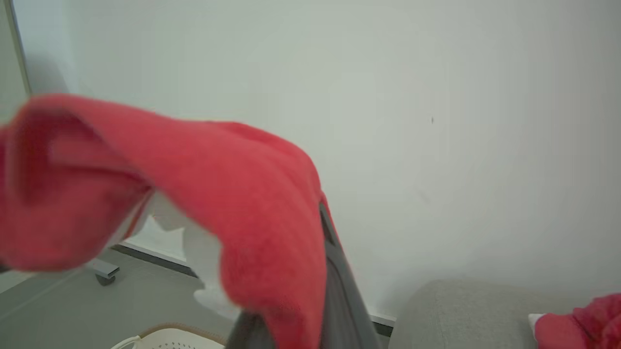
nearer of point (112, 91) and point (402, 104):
point (402, 104)
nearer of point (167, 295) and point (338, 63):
point (338, 63)
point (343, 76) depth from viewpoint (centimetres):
48
